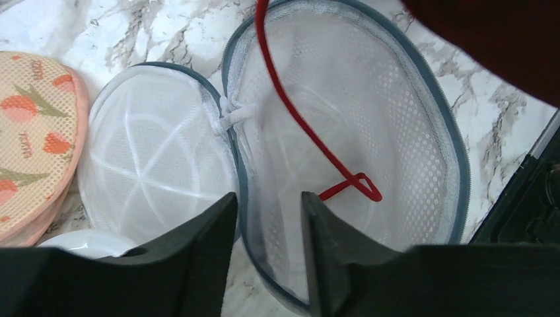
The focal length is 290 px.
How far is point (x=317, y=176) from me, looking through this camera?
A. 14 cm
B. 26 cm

B

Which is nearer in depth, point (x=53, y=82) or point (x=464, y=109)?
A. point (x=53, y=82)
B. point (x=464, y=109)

A

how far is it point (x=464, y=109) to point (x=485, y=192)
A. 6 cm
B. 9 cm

B

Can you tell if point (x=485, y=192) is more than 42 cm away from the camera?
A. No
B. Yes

A

